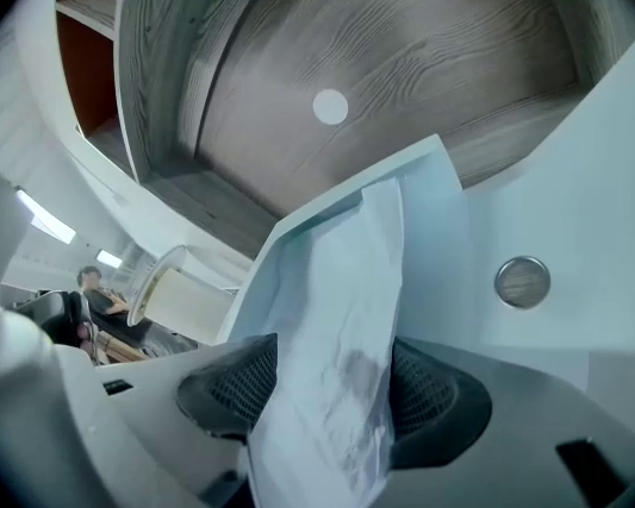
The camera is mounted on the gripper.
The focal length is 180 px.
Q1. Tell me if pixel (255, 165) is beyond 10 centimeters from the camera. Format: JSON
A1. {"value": true}

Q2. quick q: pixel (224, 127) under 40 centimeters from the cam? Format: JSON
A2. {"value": true}

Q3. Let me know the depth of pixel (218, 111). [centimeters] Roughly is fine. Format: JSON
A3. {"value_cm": 24}

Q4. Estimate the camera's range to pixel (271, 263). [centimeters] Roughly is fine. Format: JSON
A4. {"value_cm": 21}

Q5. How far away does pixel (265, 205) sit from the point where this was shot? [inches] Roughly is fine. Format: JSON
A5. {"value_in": 17}

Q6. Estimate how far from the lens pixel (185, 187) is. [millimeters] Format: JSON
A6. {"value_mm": 341}

